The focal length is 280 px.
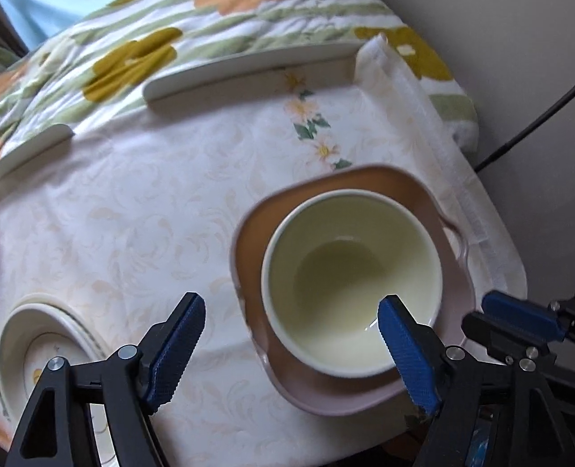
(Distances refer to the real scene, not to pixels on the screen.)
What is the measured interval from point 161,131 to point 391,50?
26.2 centimetres

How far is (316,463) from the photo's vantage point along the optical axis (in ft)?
0.561

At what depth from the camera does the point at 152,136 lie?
251 millimetres

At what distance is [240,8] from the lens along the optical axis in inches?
23.70

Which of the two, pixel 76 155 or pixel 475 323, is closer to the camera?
pixel 475 323

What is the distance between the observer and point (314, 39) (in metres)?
0.573

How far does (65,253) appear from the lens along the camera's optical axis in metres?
0.211

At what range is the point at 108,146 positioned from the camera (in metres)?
0.244

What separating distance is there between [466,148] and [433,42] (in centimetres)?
50.5

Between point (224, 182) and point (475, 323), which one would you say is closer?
point (475, 323)

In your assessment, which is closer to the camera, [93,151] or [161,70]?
[93,151]

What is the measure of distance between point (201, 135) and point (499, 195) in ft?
2.737

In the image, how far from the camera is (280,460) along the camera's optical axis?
0.560 feet

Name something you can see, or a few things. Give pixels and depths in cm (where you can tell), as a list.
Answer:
- stacked plates (51, 355)
- tablecloth (158, 229): 22.5 cm
- blanket (136, 64): 52.1 cm

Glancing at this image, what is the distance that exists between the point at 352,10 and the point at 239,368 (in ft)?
3.051

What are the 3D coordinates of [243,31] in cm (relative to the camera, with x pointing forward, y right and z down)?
(56.3, -11.6, -51.7)

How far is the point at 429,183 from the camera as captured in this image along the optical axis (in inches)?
8.91

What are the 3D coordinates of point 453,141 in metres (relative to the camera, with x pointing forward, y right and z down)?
(0.211, 0.153, -0.084)
